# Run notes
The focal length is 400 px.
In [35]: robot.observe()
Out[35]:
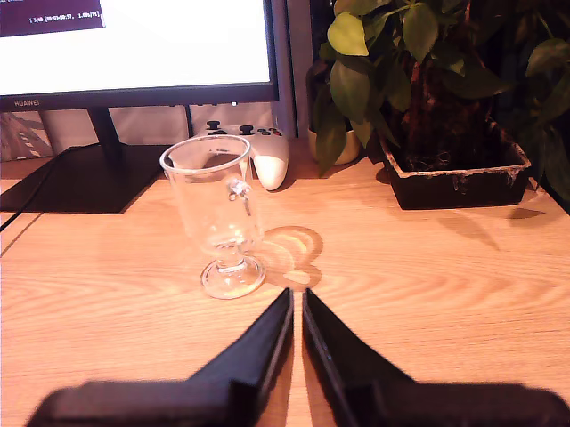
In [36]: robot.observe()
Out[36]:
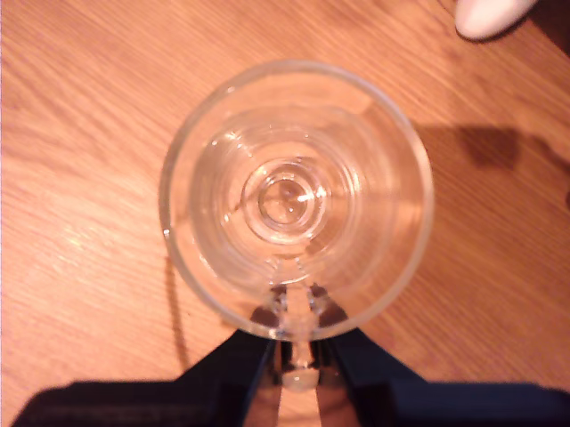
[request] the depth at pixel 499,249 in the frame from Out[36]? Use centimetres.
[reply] About 22.0 cm
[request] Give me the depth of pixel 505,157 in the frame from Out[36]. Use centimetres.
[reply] About 22.0 cm
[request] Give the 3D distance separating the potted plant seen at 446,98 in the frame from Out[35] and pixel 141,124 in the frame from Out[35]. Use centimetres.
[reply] About 41.6 cm
